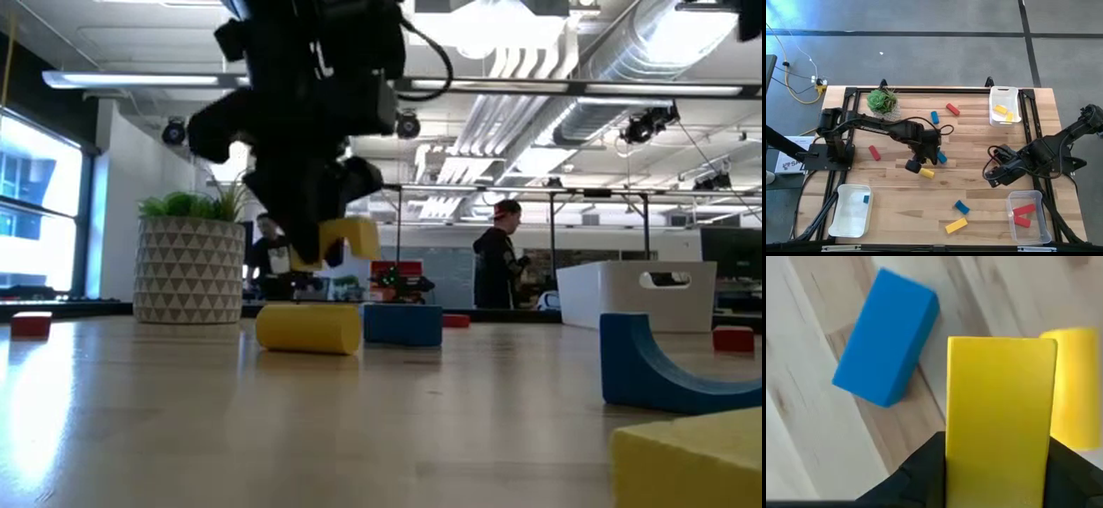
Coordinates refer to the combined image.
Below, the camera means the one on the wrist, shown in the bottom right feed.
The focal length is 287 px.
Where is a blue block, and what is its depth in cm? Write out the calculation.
Location: (887, 336)
Endpoints: (863, 398), (913, 280)
Span in the image = sqrt((913 - 863)^2 + (398 - 280)^2) = 128 px
Physical span ≈ 6.0 cm
Distance = focal length * physical span / span in the image = 287 * 6.0 / 128 = 13.5 cm
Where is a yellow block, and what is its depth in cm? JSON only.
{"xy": [997, 434], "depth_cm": 8.0}
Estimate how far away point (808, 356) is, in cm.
16.2
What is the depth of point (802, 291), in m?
0.16
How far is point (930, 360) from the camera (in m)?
0.16
